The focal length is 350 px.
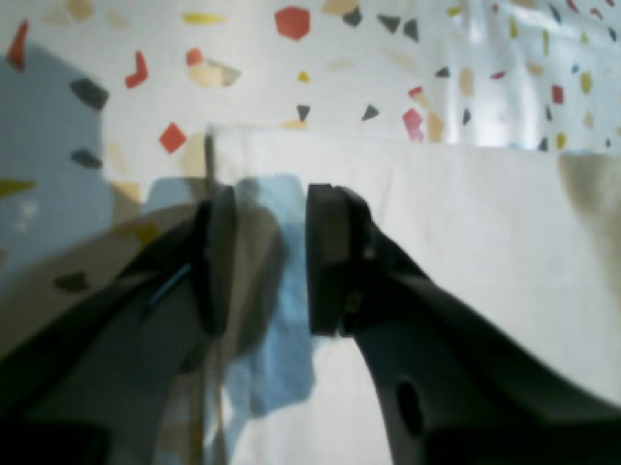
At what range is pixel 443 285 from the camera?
0.476ft

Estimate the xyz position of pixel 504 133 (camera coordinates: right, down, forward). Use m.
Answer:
(0.086, -0.044, 0.164)

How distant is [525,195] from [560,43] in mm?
82

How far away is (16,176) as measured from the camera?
90 millimetres

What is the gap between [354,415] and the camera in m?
0.127

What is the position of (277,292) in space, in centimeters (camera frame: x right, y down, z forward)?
(-1.2, 2.1, 11.9)

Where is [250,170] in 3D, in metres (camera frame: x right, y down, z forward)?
(-0.020, -0.021, 0.118)

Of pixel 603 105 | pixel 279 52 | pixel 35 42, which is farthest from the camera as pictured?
pixel 603 105

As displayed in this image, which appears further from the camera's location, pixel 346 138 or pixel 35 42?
pixel 346 138

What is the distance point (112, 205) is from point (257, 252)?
4.7cm

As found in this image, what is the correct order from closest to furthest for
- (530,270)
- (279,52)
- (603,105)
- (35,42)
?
(35,42)
(279,52)
(530,270)
(603,105)

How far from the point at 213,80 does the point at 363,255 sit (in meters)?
0.077

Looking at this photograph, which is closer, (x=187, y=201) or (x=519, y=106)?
(x=187, y=201)

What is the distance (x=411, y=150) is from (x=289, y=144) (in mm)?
51

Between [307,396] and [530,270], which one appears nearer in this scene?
[307,396]

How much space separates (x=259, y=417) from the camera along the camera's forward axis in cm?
11.4

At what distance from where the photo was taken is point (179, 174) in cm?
10.8

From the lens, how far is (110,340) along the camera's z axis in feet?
0.193

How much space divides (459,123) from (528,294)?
3.18 inches

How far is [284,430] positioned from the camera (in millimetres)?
117

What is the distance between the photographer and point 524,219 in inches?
6.48

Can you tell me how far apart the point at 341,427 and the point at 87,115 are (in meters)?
0.132

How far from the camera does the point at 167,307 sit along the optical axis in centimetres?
7.5
